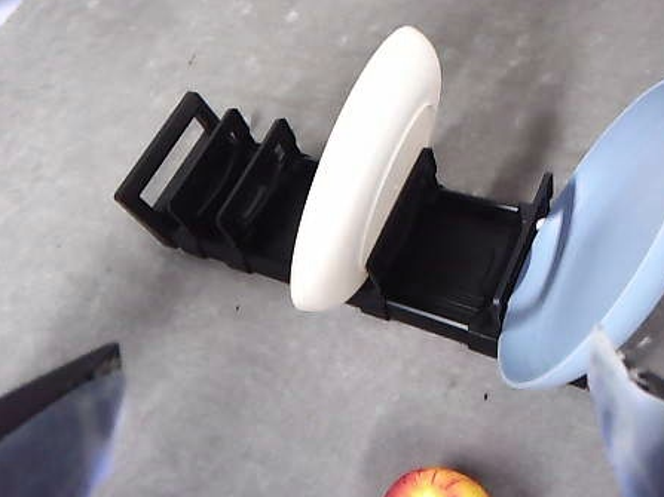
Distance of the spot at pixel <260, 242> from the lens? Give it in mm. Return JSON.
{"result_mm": 559}
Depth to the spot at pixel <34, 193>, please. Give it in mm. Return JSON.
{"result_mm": 709}
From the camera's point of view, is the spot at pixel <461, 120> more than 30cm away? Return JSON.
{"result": true}
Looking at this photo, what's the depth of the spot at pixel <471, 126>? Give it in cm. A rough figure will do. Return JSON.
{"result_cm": 57}
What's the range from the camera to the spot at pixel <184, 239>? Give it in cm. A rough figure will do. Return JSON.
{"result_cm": 58}
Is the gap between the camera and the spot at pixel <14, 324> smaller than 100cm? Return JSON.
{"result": true}
